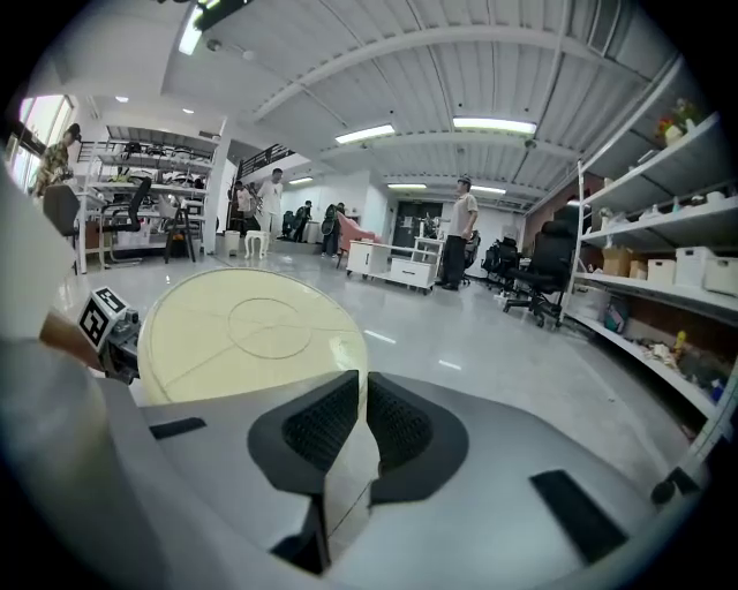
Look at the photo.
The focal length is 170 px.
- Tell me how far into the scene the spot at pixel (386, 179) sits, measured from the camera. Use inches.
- 206.3 inches
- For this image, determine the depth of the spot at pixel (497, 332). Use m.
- 1.006 metres
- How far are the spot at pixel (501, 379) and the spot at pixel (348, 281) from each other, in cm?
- 154.6 centimetres
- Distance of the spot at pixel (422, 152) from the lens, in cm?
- 349.0 centimetres
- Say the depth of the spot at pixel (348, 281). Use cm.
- 183.9 centimetres
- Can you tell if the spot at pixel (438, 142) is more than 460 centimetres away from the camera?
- no
